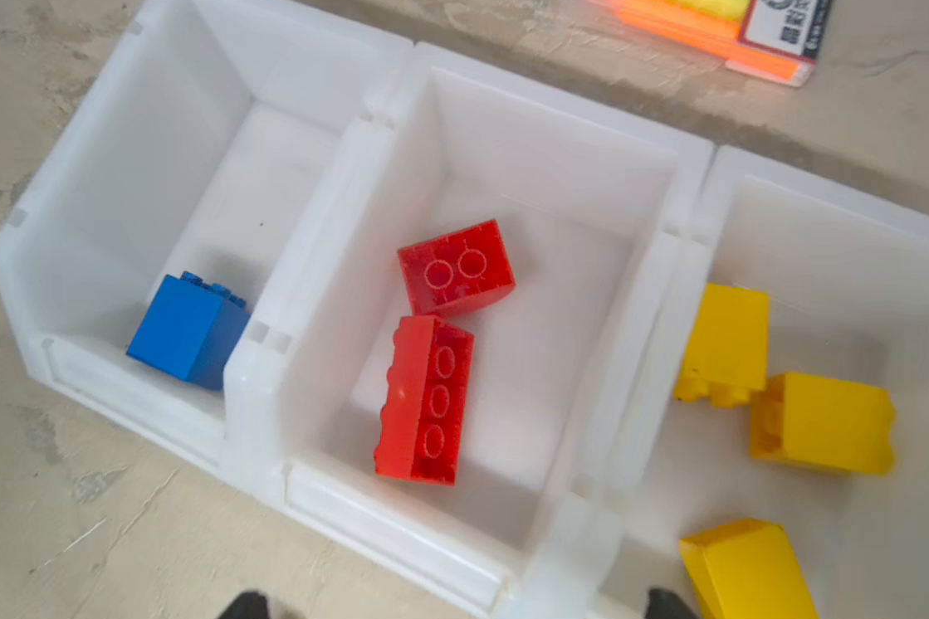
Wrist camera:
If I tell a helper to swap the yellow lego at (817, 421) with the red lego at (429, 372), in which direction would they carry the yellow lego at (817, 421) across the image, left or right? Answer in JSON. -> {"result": "left"}
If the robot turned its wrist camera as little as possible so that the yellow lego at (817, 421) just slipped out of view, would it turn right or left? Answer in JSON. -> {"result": "left"}
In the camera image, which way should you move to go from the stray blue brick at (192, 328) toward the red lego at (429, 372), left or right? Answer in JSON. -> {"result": "right"}
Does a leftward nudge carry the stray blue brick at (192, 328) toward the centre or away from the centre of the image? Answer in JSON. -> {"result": "away from the centre"}
